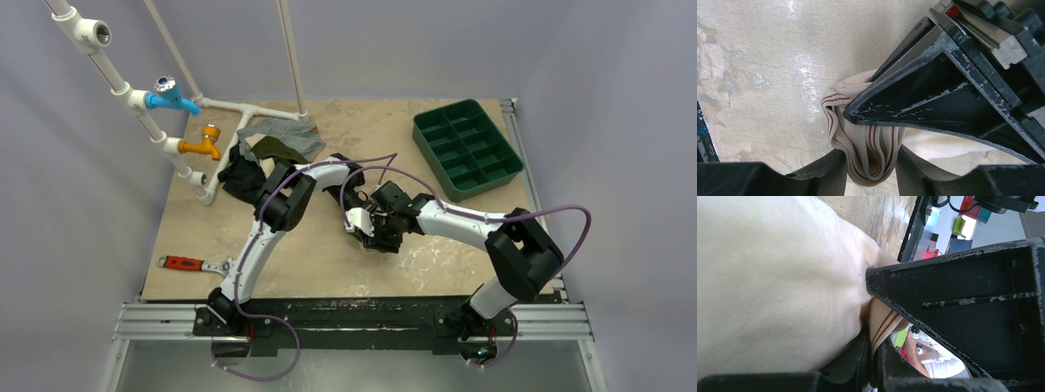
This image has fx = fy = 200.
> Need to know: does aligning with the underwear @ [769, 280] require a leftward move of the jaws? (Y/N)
Y
